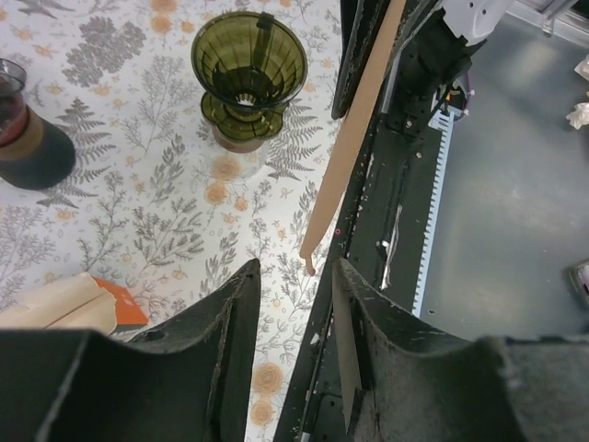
Operator: Measured from the camera, is pixel (167, 179) farther than the dark carafe at (28, 138)? Yes or no?
Robot: yes
Operator: Can you tell how far the filter at (353, 138) is from the camera? (Unit: mm)
Robot: 138
Operator: In this picture, how far from the camera is pixel (326, 361)? (Unit: mm)
Robot: 481
